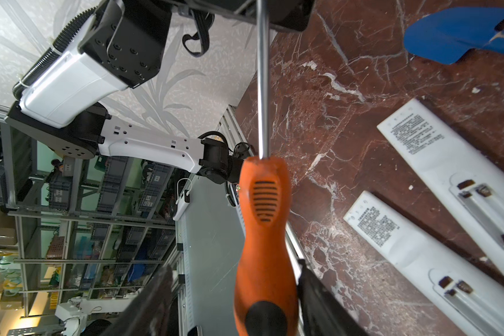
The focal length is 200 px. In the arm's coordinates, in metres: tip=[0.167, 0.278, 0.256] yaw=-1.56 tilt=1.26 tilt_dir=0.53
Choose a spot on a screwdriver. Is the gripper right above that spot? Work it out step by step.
Screwdriver: pixel (265, 300)
Spot straight below the gripper: (412, 276)
Offset right in the image ≈ 0.019 m (as if seen from straight overhead; perspective puts the point's pixel left of the landing spot)
Offset up in the image ≈ -0.008 m
Image right, in the arm's axes = (cos(yaw), sin(yaw)) = (cos(-1.56), sin(-1.56)) = (0.011, -1.000)
Image up, in the arm's axes = (-sin(yaw), cos(yaw)) = (1.000, 0.011)
Move = offset right * image right + offset up * image up = 0.019 * (0.011, -1.000) + (-0.008) * (1.000, 0.011) = (-0.008, -0.019) m
Goal = tip + move = (0.167, 0.278) + (-0.008, -0.019) = (0.159, 0.259) m
Length of the move = sqrt((-0.008)^2 + (-0.019)^2) = 0.021 m
Lined up (within 0.02 m)? 0.021 >= 0.02, so no
